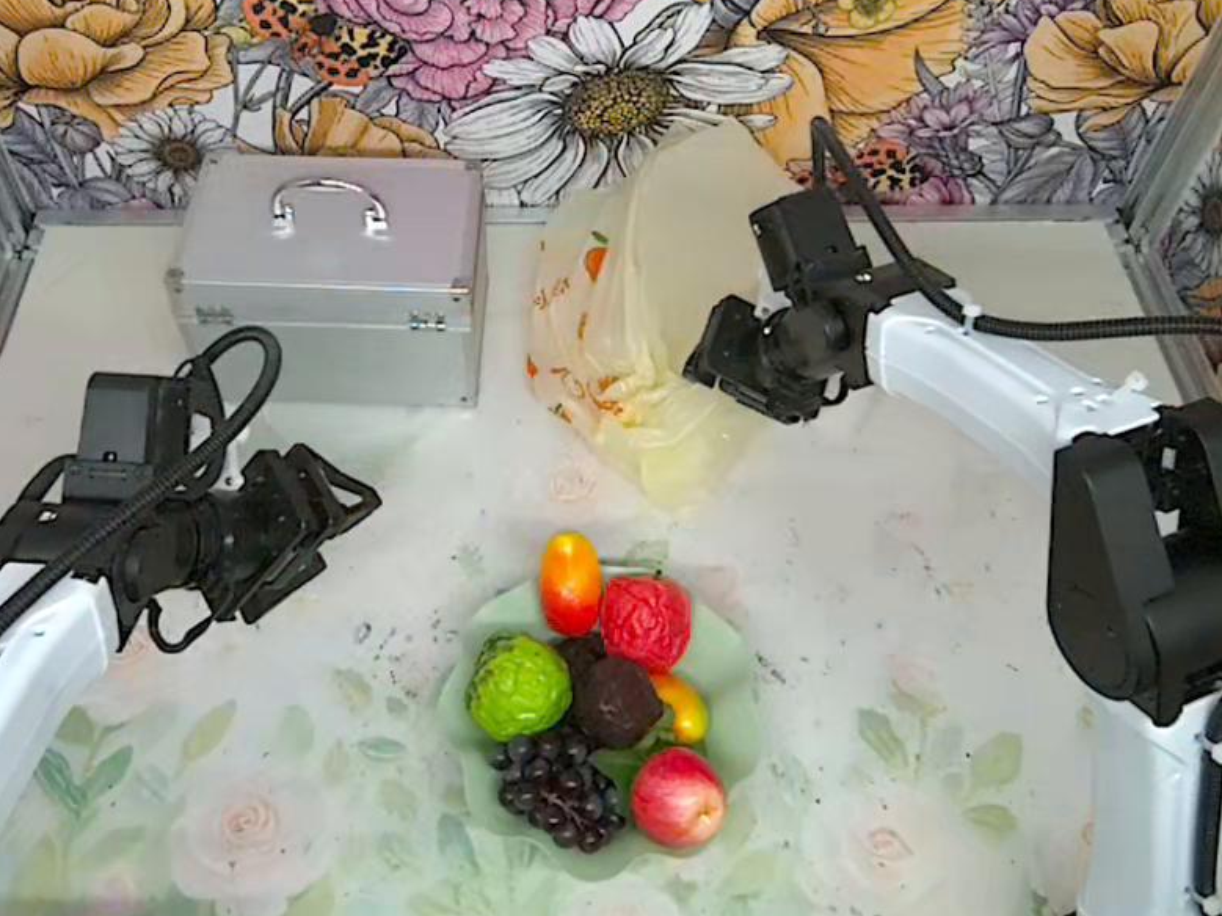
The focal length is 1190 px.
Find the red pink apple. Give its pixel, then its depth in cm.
(675, 788), 76.5 cm
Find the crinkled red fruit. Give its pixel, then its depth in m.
(645, 618), 0.851 m
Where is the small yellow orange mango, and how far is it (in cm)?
(687, 712), 84.4 cm
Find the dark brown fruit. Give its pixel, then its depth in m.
(617, 705), 0.804 m
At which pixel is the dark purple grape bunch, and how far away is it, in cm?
(552, 781), 79.8 cm
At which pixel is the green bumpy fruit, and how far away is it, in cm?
(516, 683), 80.7 cm
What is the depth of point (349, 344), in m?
1.11
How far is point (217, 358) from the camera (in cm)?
77.9
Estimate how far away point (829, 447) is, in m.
1.06
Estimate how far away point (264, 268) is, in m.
1.00
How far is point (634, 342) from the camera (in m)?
1.03
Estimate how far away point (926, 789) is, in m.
0.86
